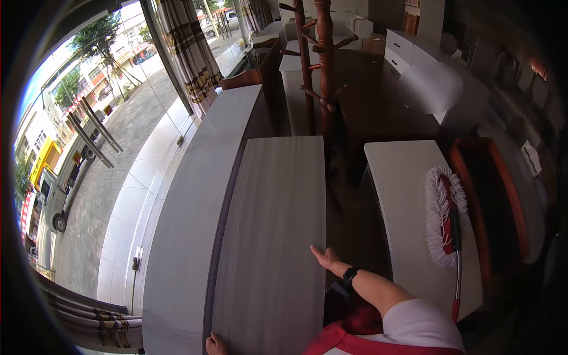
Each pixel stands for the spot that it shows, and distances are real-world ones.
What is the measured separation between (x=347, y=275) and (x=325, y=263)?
0.329 feet

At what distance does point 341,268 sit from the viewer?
1.529 feet

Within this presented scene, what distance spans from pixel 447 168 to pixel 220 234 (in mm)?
1036

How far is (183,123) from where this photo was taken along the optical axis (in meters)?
2.08

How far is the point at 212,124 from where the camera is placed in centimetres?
229.3

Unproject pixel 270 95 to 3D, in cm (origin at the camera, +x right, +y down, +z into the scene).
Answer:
(-15.8, -57.5, 129.6)

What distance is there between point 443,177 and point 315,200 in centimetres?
58.8

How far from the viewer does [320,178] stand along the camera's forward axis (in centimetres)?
74.1

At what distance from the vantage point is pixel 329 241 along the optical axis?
140.1 cm

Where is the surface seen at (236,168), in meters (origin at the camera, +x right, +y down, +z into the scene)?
(-0.259, -0.013, 0.845)

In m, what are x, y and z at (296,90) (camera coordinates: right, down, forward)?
(0.037, -0.545, 1.146)

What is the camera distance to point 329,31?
517mm

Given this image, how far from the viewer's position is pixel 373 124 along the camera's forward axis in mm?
1418

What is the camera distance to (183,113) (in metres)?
2.25

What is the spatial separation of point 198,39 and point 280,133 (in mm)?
1463

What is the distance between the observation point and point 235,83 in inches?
49.12
